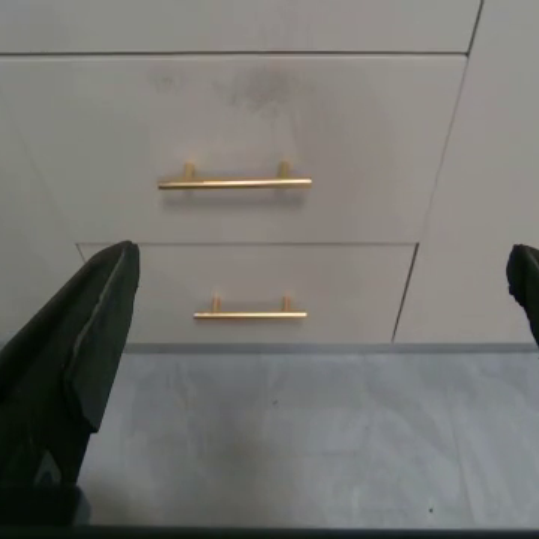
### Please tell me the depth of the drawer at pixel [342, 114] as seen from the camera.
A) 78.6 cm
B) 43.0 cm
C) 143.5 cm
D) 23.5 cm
B

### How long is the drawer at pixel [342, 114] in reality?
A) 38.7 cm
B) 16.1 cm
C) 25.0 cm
A

